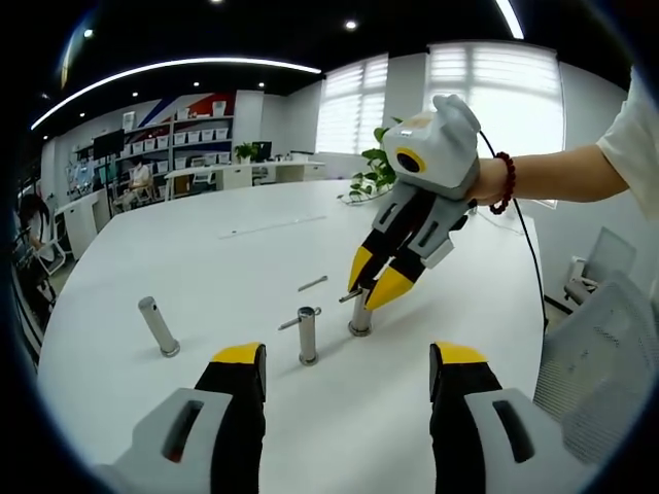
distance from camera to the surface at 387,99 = 2476 millimeters.
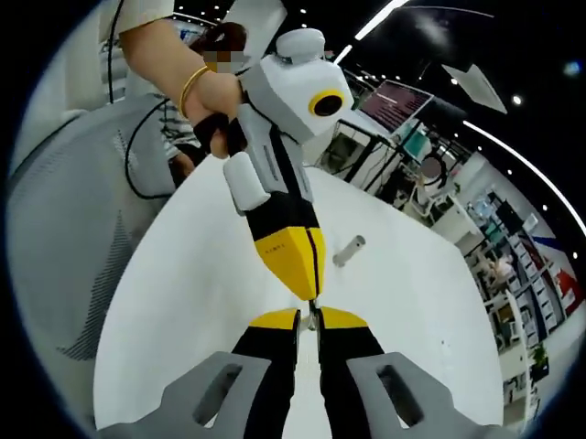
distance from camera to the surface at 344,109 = 131 millimeters.
